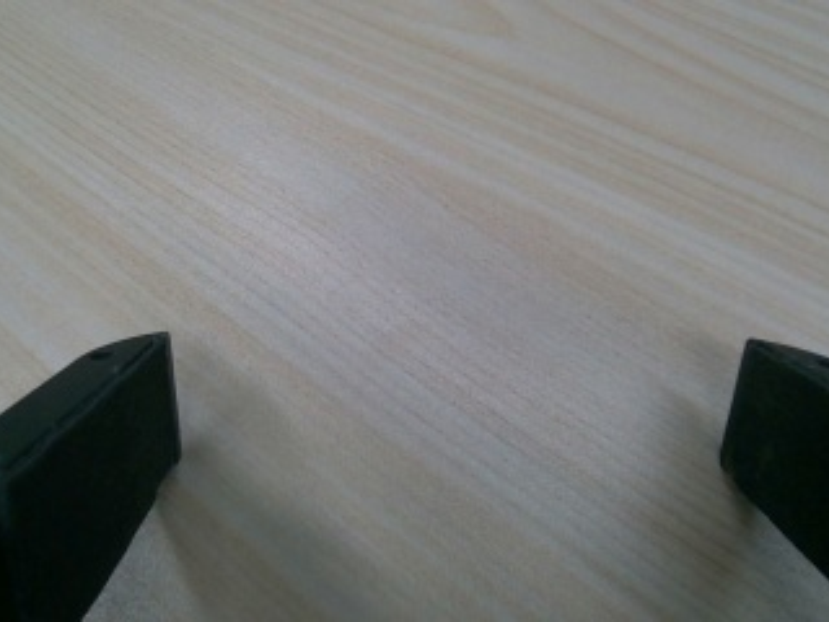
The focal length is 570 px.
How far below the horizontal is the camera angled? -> 63°
